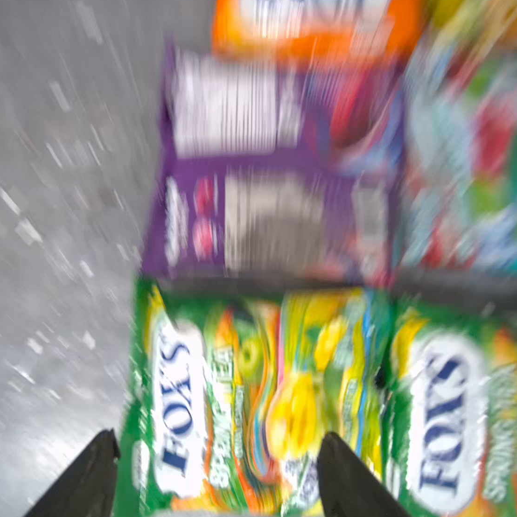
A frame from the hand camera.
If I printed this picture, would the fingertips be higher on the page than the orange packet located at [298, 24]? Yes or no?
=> no
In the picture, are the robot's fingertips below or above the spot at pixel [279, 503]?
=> above
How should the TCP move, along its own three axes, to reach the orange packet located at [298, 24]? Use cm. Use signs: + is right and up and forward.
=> 4.5, 12.6, 17.0
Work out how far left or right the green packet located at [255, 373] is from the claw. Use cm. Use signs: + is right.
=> 1.7
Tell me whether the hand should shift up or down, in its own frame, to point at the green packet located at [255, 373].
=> down
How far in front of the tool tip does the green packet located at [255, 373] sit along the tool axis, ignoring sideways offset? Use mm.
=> 67
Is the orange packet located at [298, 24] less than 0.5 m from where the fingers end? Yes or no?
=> yes
